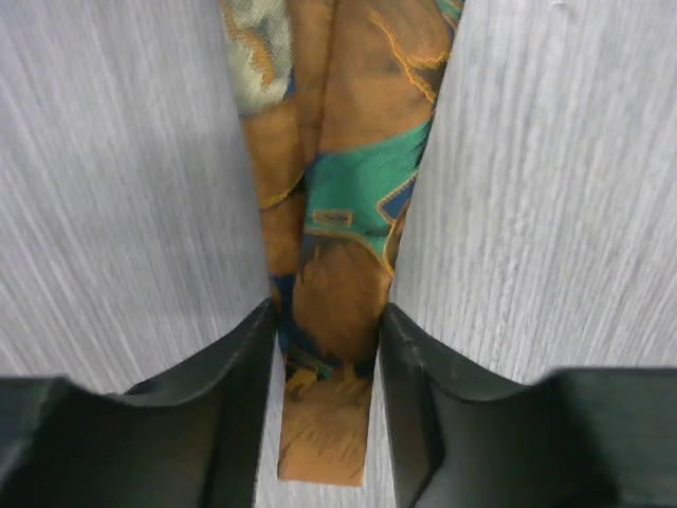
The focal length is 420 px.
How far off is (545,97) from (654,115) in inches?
1.25

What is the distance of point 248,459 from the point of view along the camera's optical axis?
8.9 cm

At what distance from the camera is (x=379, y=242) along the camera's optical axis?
0.370 ft

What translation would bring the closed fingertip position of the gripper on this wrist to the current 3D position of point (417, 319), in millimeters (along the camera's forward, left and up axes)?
(4, -32, -5)

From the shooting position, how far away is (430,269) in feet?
0.466

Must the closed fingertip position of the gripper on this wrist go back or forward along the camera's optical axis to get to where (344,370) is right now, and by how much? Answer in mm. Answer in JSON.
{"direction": "back", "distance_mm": 20}

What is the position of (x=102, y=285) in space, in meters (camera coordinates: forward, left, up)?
(0.148, 0.085, -0.010)

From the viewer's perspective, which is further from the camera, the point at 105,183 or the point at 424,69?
the point at 105,183

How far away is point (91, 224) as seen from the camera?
0.136 meters

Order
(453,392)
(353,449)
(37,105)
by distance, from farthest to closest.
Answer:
(353,449), (37,105), (453,392)

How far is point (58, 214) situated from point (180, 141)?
51 millimetres

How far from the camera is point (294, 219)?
117 millimetres

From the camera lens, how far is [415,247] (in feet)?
0.451

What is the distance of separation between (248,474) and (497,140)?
0.108 metres

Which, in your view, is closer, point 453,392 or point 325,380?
point 453,392

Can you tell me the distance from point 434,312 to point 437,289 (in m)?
0.010

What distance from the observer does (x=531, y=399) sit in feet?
0.135

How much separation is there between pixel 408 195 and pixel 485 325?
71 millimetres

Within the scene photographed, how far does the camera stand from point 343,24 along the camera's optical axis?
9.4cm

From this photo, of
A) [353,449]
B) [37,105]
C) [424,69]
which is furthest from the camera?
[353,449]

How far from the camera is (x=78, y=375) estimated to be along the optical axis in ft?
0.565

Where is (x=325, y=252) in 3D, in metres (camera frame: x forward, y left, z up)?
(0.114, 0.004, 0.001)

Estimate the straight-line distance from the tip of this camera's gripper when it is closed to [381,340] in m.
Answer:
0.028

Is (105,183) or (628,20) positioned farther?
(105,183)

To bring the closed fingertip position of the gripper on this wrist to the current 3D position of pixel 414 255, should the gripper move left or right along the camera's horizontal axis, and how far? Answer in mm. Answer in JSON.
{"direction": "right", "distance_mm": 28}

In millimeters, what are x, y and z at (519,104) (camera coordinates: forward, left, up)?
(114, -50, 42)
